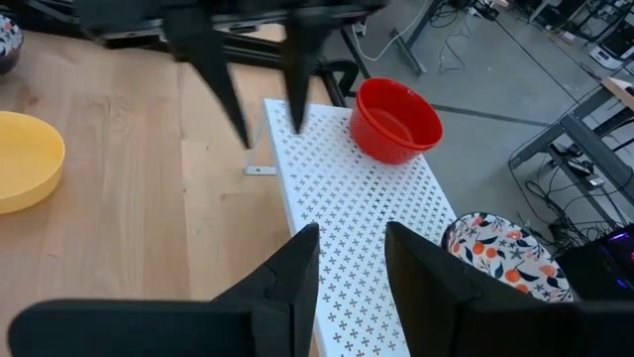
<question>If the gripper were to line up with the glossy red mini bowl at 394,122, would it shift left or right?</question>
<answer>Pretty sure it's right.</answer>
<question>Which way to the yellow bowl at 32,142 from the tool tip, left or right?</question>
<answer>Left, that's it.</answer>
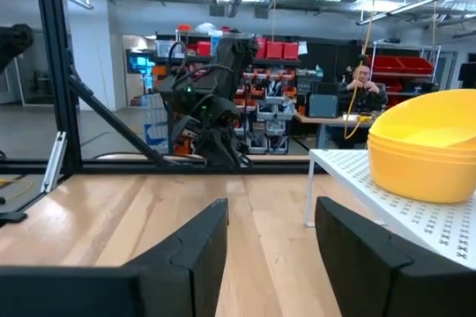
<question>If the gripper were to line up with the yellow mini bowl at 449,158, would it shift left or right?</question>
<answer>Pretty sure it's right.</answer>
